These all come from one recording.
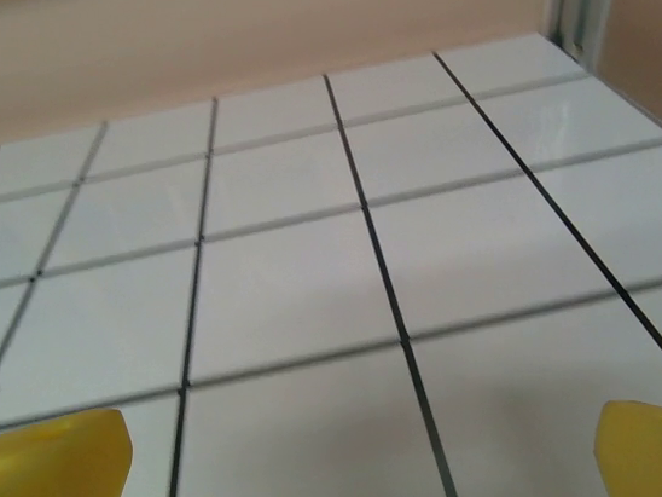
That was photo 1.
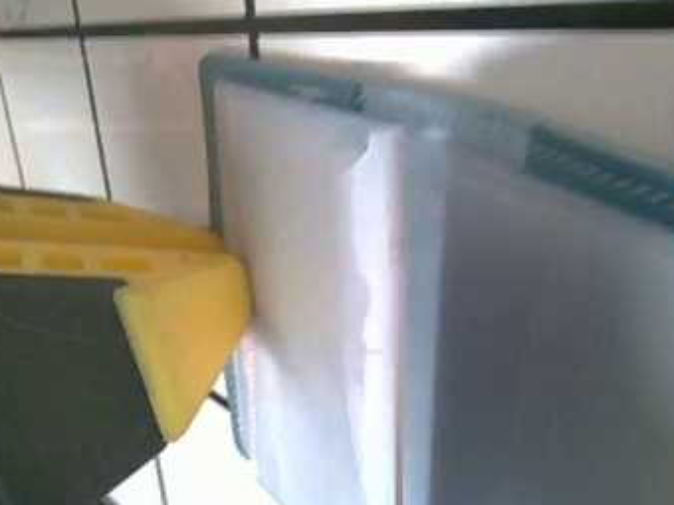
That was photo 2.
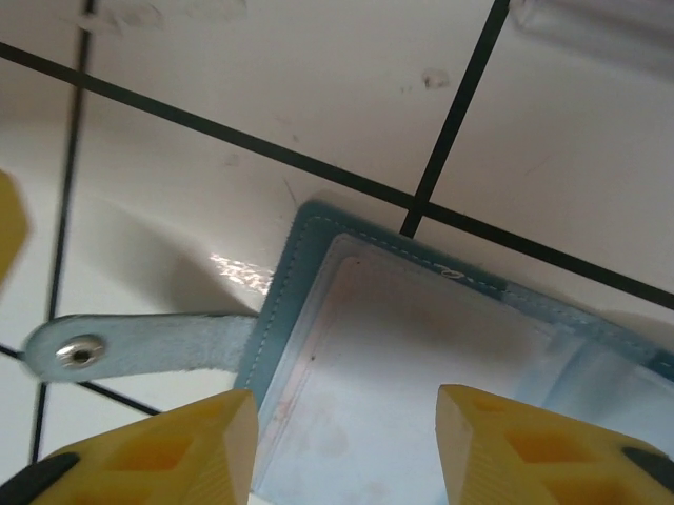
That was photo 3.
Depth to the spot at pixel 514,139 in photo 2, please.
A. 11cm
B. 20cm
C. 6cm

A

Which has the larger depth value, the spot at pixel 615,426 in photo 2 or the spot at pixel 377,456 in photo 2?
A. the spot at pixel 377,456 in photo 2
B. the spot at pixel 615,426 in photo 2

A

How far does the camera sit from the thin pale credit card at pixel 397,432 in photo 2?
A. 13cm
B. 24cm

A

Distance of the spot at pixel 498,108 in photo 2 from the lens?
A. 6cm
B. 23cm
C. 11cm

C

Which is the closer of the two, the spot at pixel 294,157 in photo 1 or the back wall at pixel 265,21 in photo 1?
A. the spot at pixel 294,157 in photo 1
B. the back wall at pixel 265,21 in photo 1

A

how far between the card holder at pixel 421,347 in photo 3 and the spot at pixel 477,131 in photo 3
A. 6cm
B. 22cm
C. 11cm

A

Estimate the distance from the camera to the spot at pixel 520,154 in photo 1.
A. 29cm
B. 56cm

A

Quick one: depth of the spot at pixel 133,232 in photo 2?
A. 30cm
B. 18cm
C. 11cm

B

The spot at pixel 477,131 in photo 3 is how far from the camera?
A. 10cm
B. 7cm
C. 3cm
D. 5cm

A

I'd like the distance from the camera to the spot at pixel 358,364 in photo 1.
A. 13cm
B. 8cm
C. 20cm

C

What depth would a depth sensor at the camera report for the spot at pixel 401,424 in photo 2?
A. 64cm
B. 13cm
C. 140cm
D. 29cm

B

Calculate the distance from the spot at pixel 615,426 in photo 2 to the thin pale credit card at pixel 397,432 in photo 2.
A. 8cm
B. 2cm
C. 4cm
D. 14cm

C

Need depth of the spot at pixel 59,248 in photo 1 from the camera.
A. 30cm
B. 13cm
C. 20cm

A

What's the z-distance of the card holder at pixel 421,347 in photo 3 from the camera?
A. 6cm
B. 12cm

B

